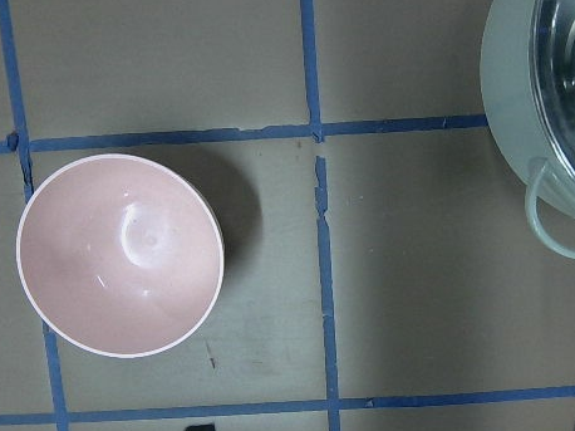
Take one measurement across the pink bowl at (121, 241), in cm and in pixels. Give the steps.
True size ≈ 14.9 cm
Opposite edges: (119, 155), (119, 356)
Size in the image = 356 − 155 = 201 px
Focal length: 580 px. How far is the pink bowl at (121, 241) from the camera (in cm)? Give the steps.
Depth = focal length × true size / size in the image = 580 × 14.9 / 201 = 43.0 cm
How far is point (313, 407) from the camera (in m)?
0.51
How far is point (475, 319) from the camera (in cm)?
49.7
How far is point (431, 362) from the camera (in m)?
0.50
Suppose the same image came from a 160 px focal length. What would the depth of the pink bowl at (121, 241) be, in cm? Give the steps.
Depth = focal length × true size / size in the image = 160 × 14.9 / 201 = 11.9 cm
